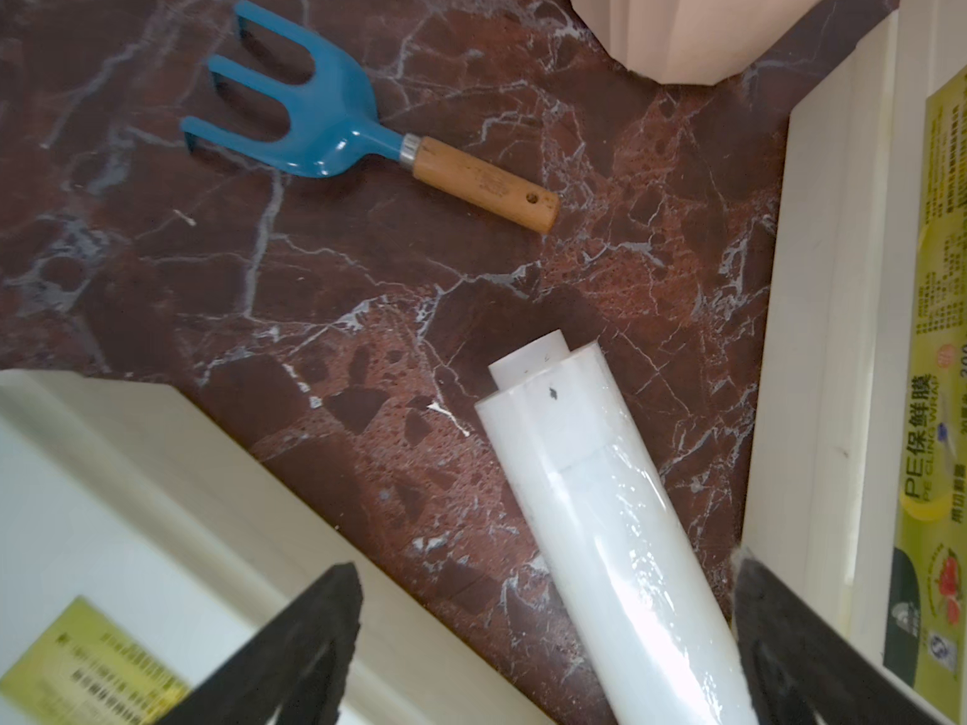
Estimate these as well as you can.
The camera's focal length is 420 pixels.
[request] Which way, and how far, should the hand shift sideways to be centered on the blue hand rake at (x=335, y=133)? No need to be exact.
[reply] Left 4 inches
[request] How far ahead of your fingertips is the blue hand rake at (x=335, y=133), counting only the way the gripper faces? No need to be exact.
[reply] 7 inches
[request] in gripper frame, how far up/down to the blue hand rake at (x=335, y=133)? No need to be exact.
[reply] Up 3 inches
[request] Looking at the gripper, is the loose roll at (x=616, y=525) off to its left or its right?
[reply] Right
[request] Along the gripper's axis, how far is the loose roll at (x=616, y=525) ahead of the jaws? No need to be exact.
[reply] 3 inches
